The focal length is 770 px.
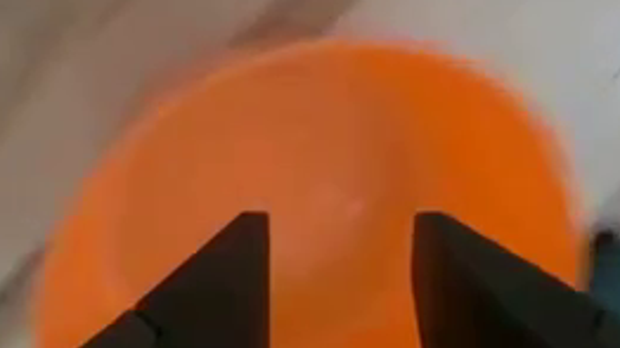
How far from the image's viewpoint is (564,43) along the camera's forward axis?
22.4 centimetres

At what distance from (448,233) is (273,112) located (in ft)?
0.342

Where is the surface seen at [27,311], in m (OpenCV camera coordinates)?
(-0.076, 0.037, 0.205)

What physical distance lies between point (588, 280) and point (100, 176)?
0.163 meters

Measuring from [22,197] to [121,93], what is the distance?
0.037 meters

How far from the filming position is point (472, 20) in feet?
0.691

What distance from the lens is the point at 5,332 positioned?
206 millimetres

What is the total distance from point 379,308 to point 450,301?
5.33 inches

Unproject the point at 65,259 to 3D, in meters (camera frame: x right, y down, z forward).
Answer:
(-0.061, 0.021, 0.191)

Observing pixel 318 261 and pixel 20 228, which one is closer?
pixel 20 228

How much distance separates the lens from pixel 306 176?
207 mm

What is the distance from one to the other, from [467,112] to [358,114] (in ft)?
0.096

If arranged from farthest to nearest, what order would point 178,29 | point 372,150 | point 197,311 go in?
point 372,150
point 178,29
point 197,311

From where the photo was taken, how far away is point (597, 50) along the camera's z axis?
22.9 cm

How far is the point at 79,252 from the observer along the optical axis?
19.3 centimetres

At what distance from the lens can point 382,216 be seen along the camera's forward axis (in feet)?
0.707

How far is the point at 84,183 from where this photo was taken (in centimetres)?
19.5

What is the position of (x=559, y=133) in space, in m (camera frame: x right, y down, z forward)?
(0.076, -0.013, 0.238)

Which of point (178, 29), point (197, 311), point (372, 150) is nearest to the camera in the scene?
point (197, 311)

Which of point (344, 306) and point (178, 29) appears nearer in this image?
point (178, 29)

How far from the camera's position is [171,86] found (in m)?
0.191
